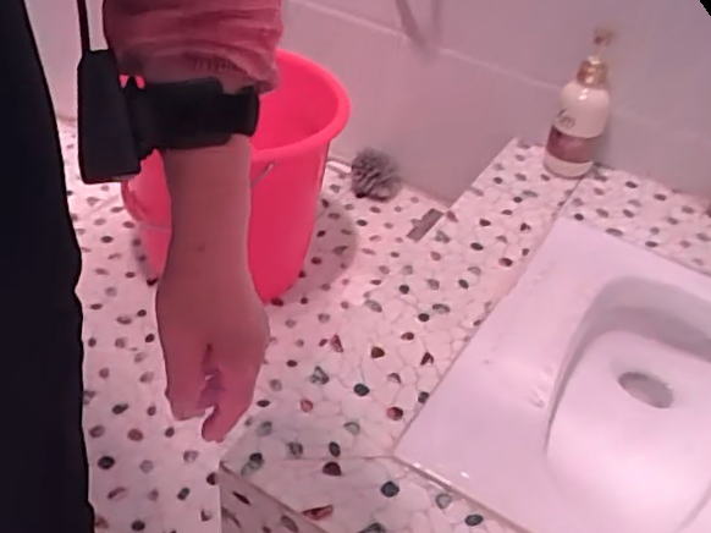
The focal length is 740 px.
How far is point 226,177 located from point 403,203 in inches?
36.90

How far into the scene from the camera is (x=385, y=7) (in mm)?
1305

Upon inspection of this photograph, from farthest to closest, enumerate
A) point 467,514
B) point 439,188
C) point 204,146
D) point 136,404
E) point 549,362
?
1. point 439,188
2. point 136,404
3. point 549,362
4. point 467,514
5. point 204,146

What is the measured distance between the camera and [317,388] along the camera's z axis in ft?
2.60

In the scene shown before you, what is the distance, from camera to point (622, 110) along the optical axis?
1.18 m

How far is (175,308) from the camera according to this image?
41.7cm

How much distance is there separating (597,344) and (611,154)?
310mm

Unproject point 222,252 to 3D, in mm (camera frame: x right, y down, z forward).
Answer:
(-74, -8, 416)

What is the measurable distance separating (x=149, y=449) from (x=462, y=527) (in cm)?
42.0

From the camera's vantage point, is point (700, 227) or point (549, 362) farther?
point (700, 227)

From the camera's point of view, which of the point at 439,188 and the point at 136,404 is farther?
the point at 439,188

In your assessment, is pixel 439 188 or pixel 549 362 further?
pixel 439 188

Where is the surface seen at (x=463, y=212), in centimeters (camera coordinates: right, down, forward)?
(15.3, -7.7, 105.3)

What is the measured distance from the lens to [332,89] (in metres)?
1.00

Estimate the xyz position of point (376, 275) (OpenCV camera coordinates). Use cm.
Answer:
(3.4, 1.5, 119.3)

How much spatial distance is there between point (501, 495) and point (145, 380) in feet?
1.60

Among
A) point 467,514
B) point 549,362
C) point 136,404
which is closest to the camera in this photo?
point 467,514

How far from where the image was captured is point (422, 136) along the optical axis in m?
1.32

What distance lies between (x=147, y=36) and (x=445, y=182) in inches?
35.61

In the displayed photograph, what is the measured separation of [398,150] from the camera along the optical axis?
1.34 m

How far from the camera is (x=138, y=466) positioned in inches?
35.35

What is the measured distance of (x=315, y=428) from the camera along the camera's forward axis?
0.75m

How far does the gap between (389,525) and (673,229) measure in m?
0.59
